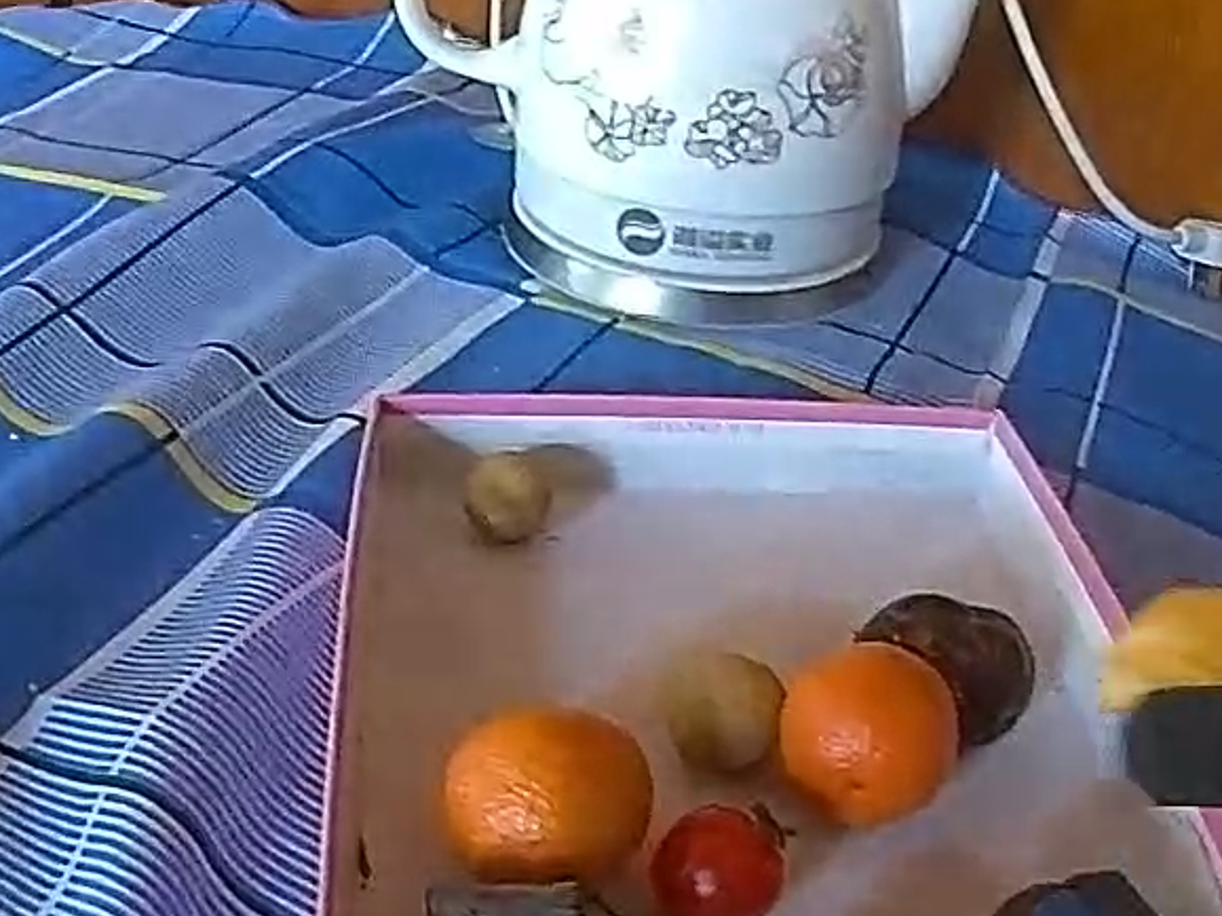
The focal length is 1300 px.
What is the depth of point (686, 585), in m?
0.344
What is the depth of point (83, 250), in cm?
46.6
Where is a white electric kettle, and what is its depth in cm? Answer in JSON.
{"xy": [718, 66], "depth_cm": 41.7}
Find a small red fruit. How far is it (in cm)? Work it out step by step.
Position in the image: (718, 866)
Opposite edges: (648, 870), (786, 870)
Size in the image = 786 − 648 = 138 px
True size ≈ 2.7 cm
Depth = focal length × true size / size in the image = 1300 × 2.7 / 138 = 25.4 cm
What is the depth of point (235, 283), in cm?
46.6
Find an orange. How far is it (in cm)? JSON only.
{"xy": [870, 722], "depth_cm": 25.8}
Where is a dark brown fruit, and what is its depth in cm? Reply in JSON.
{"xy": [976, 646], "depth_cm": 28.9}
